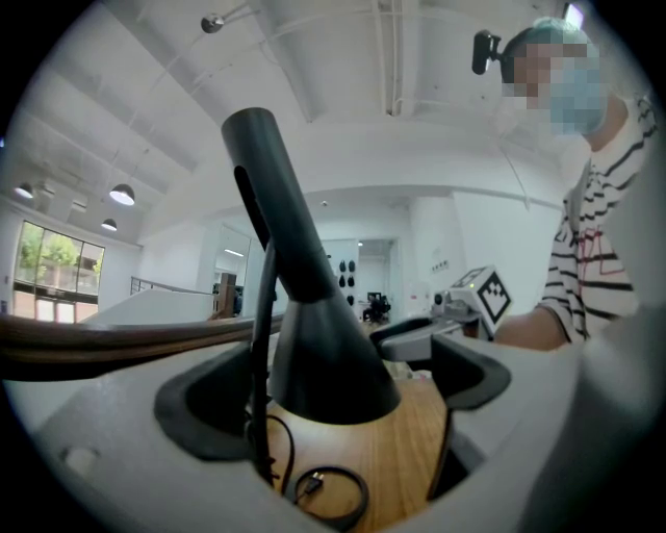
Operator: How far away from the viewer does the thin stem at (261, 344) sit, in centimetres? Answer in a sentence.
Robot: The thin stem at (261, 344) sits 10.0 centimetres from the camera.
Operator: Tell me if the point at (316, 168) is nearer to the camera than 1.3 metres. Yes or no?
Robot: no
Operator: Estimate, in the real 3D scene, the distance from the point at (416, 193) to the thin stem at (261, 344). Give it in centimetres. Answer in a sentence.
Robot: From the point at (416, 193) to the thin stem at (261, 344) it is 193.9 centimetres.
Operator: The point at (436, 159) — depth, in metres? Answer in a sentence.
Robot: The point at (436, 159) lies at roughly 1.499 metres from the camera.
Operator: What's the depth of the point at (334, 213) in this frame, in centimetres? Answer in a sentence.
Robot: The depth of the point at (334, 213) is 389.9 centimetres.
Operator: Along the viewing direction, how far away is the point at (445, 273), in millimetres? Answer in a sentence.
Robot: The range from the camera to the point at (445, 273) is 1749 millimetres.
